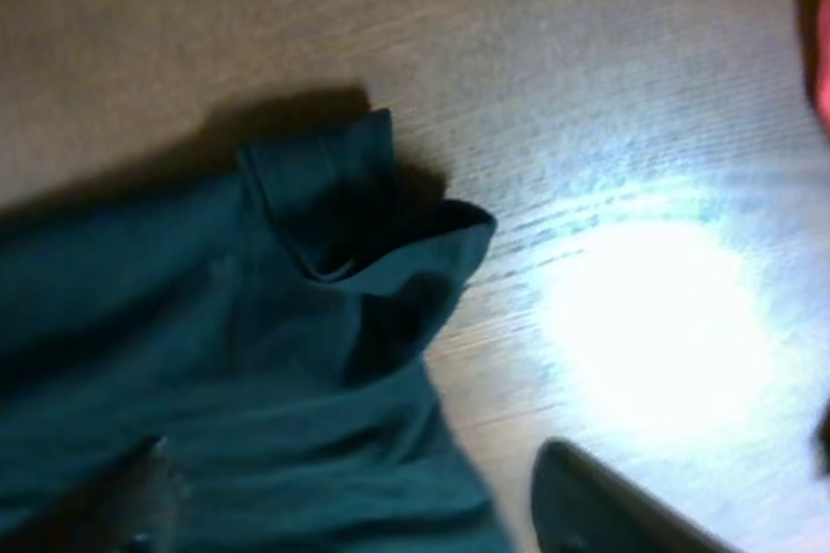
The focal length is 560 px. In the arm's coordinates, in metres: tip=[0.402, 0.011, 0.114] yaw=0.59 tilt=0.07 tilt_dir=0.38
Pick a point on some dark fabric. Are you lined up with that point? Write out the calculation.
Dark fabric: pixel (213, 315)
Where the gripper would land: (337, 251)
Offset right in the image: about -0.048 m
Offset up in the image: about -0.037 m
Image right, in the arm's axes = (cos(yaw), sin(yaw)) = (cos(0.59), sin(0.59)) = (0.831, 0.556)
Image up, in the arm's axes = (-sin(yaw), cos(yaw)) = (-0.556, 0.831)
Move = offset right * image right + offset up * image up = -0.048 * (0.831, 0.556) + (-0.037) * (-0.556, 0.831) = (-0.019, -0.057) m
New position = tip + move = (0.402, 0.011) + (-0.019, -0.057) = (0.383, -0.046) m
Distance to move = sqrt((-0.019)^2 + (-0.057)^2) = 0.060 m
Lined up (within 0.02 m)? 0.060 >= 0.02, so no
